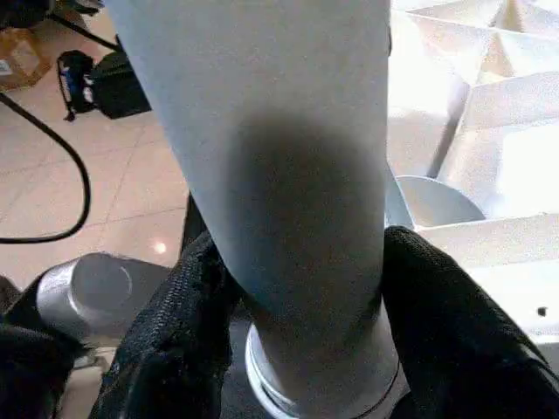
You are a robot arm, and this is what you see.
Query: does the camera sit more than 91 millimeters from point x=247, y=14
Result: No.
